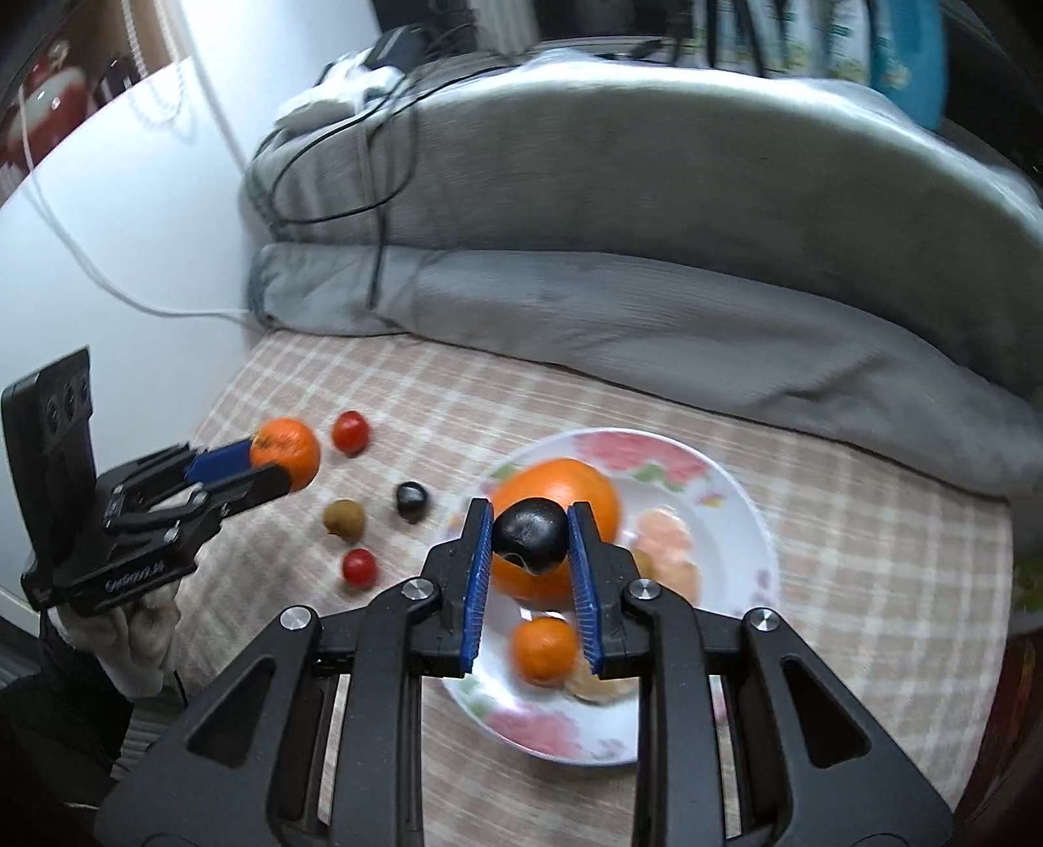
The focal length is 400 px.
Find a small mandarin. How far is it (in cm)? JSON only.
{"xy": [545, 652], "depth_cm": 15.6}
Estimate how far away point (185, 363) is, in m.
0.357
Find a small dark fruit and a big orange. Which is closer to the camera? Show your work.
Small dark fruit: at (530, 535), depth ≈ 11.2 cm
Big orange: at (576, 485), depth ≈ 17.7 cm
Depths: 11.2 < 17.7
Answer: small dark fruit
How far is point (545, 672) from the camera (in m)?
0.154
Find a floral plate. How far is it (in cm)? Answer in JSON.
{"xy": [737, 515], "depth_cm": 18.3}
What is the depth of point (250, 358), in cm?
41.6
